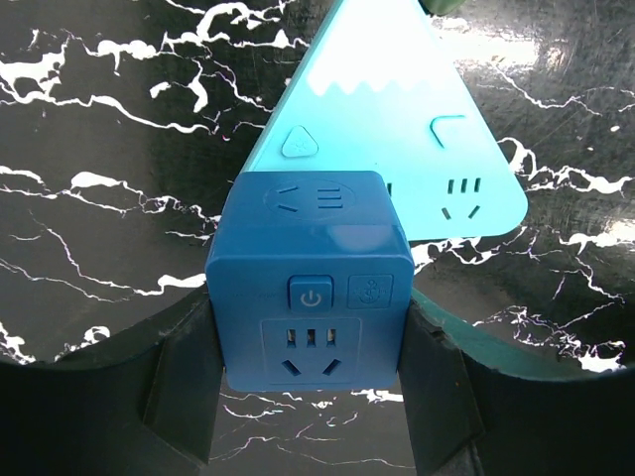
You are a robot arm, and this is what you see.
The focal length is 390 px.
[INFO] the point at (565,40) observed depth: 8 in
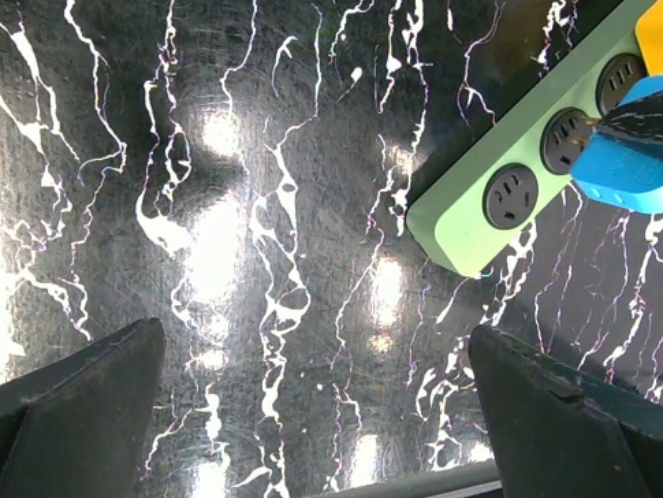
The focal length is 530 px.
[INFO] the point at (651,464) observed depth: 3 in
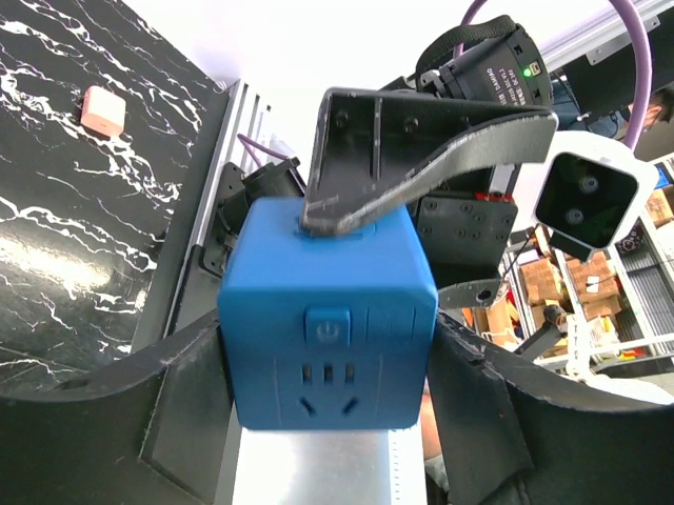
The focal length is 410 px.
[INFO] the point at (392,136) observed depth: 7 in
